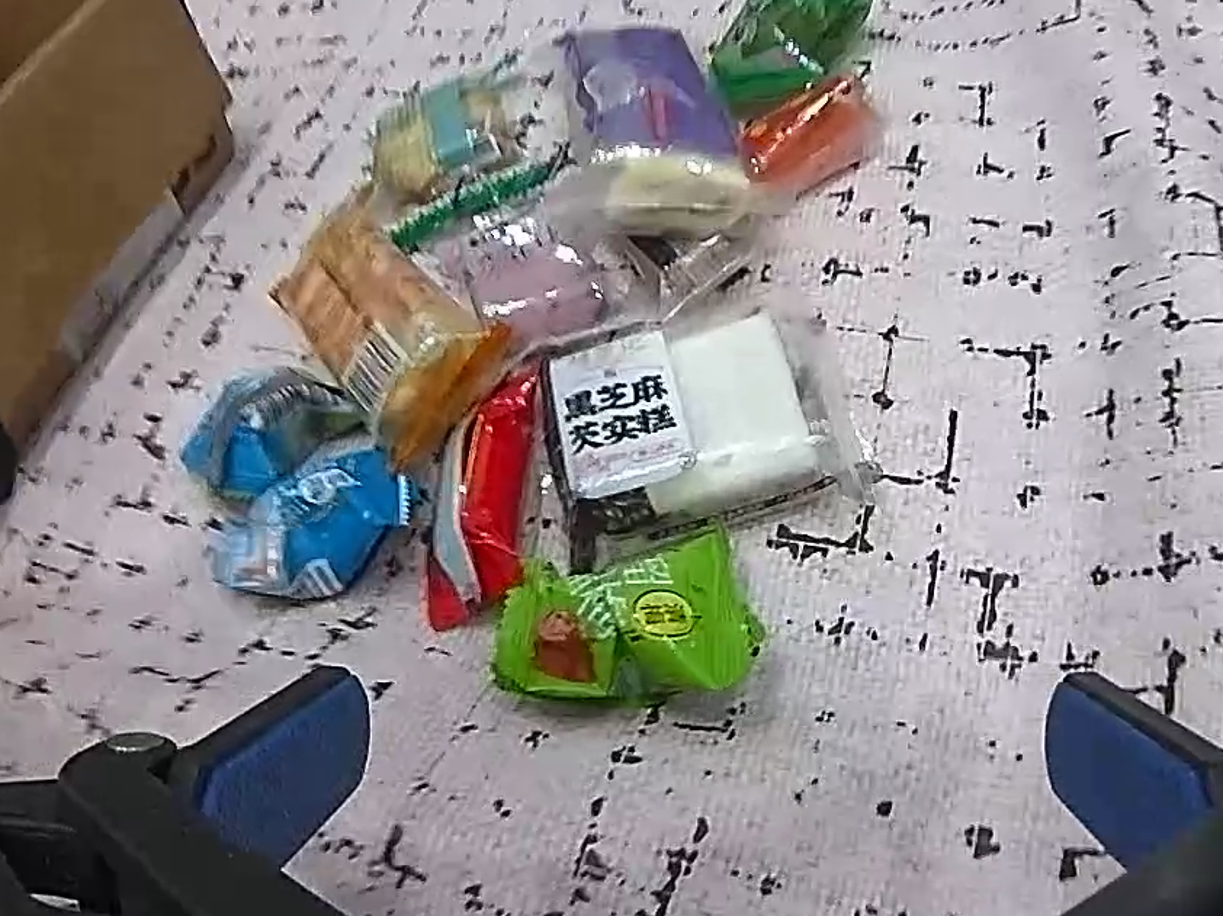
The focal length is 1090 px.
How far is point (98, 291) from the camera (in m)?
0.33
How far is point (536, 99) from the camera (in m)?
0.38
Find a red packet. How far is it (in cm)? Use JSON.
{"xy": [484, 465], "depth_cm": 27.0}
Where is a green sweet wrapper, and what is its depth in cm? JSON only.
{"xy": [661, 623], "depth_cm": 22.4}
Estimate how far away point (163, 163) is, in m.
0.35
